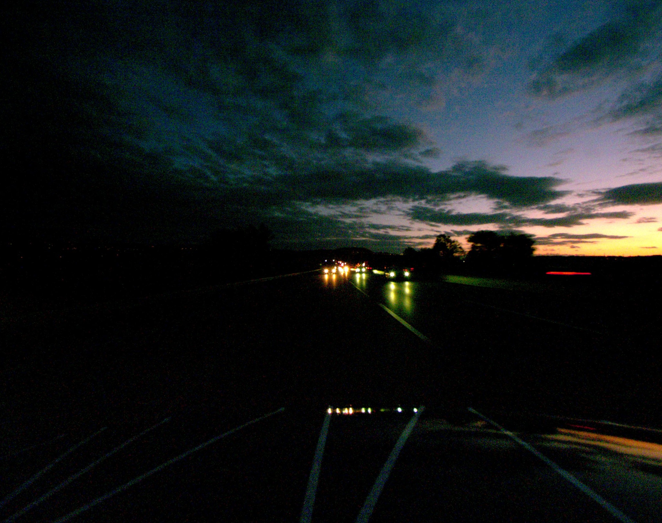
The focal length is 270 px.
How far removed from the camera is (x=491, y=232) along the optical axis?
56839 mm

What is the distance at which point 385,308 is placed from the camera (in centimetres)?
1048

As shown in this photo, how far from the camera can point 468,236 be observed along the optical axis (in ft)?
198

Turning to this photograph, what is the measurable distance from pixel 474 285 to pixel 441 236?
63.7 m

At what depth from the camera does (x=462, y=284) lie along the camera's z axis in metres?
20.2

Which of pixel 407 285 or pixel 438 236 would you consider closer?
pixel 407 285

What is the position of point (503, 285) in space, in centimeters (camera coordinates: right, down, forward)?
(1005, 140, 1571)

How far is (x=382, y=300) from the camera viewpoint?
501 inches

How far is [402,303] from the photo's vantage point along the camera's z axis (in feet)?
38.7

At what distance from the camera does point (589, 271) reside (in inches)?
781

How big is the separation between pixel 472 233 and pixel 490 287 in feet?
159

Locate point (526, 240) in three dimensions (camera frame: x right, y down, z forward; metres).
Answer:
(33.20, -3.42, 46.03)

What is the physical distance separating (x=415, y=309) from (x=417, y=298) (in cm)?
356

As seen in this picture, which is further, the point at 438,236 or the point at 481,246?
the point at 438,236

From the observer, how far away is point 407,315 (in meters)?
8.98

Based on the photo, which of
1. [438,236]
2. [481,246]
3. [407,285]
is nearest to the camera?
[407,285]

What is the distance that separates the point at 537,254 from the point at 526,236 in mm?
3573

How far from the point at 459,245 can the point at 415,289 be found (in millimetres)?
62191

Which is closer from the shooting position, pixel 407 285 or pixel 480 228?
pixel 407 285

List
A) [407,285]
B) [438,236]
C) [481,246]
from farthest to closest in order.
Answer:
[438,236] > [481,246] > [407,285]

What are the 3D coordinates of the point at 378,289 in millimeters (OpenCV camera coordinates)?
(3392, 1988, 18992)

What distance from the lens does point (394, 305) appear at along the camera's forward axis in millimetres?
11094

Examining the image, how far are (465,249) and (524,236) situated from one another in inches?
1039
